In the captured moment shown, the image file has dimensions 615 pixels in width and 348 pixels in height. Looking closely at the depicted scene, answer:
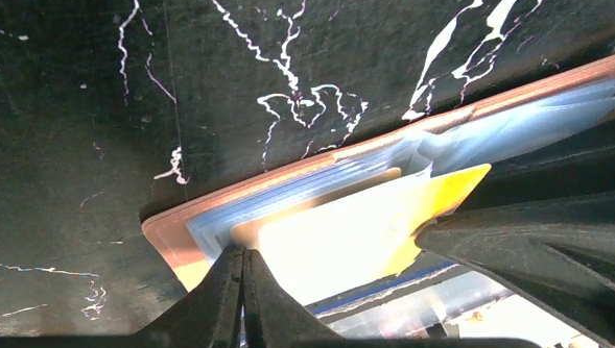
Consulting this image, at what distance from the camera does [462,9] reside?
0.342ft

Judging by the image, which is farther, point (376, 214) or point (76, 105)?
point (376, 214)

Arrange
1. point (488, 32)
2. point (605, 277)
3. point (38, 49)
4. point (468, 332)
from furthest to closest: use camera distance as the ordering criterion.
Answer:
point (468, 332)
point (605, 277)
point (488, 32)
point (38, 49)

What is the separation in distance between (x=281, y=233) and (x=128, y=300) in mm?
70

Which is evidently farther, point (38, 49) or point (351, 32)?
point (351, 32)

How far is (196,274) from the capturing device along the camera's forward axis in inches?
6.14

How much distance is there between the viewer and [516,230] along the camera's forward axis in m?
0.154

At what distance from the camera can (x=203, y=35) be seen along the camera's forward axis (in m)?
0.079

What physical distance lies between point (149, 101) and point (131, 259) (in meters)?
0.072

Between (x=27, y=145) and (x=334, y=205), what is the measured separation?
0.089 metres

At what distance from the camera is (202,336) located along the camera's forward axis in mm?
72

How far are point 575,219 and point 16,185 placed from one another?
0.503 ft

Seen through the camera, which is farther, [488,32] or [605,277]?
[605,277]

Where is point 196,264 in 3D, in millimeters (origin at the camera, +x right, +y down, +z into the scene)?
(-38, 31, 149)

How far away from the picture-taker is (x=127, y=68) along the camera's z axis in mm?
77

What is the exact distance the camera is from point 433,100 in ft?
0.438

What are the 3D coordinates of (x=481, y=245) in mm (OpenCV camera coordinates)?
(59, 25, 163)

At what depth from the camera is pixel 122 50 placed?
7.4 centimetres

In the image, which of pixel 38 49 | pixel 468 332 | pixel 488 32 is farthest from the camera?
pixel 468 332

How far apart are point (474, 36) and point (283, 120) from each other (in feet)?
0.163

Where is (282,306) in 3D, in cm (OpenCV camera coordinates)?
(-0.5, 2.7, 9.0)

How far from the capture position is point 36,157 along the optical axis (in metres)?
0.084

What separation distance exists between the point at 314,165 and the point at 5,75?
8.1cm
